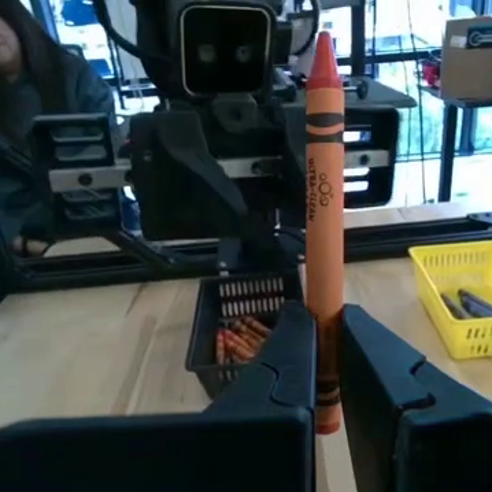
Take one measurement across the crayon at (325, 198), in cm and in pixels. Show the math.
Actual size ≈ 8.6 cm
Endpoints: (325, 32), (325, 433)
Size in the image = 433 - 32 = 401 px
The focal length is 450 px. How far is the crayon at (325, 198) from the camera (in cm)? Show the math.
Depth = focal length · actual size / size in the image = 450 · 8.6 / 401 = 9.7 cm
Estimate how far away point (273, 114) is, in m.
0.226
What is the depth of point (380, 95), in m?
0.236
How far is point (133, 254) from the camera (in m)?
0.605
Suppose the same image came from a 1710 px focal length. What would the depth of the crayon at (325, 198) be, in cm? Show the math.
Depth = focal length · actual size / size in the image = 1710 · 8.6 / 401 = 36.7 cm
